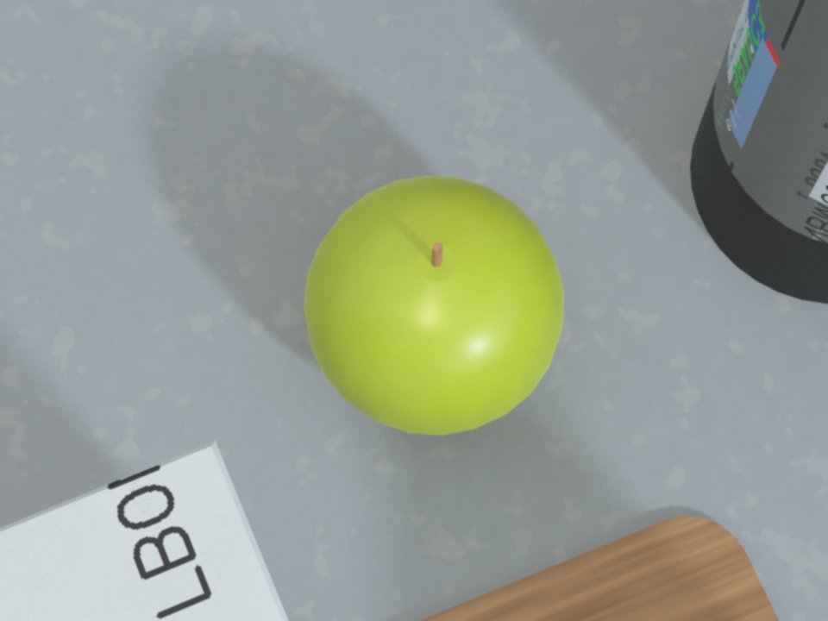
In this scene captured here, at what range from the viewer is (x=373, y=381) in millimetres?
437

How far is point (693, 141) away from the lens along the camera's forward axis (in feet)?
1.669

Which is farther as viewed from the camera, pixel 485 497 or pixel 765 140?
pixel 485 497

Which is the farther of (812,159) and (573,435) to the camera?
(573,435)

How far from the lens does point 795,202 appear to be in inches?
17.46

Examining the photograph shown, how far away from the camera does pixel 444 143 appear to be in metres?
0.508

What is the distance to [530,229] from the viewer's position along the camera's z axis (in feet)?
1.465

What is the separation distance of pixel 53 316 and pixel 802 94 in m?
0.209

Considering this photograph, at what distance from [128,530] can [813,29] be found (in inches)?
7.87

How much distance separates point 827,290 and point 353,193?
0.132 meters

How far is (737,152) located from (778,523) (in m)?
0.099

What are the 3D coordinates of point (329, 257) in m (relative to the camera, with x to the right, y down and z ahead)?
(-0.021, -0.013, 0.442)

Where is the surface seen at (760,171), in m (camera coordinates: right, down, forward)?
(0.085, -0.034, 0.446)

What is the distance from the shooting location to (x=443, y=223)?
43.5 centimetres

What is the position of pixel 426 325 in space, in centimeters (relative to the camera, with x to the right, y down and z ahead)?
(0.3, 0.4, 42.8)

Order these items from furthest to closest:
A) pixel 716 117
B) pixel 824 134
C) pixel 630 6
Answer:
pixel 630 6, pixel 716 117, pixel 824 134

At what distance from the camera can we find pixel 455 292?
429 millimetres

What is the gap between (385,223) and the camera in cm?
43.7

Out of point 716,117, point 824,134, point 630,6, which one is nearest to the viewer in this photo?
point 824,134

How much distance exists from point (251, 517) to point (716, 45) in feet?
0.623

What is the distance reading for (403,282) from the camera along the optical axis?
1.410 ft

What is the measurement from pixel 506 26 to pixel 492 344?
127mm
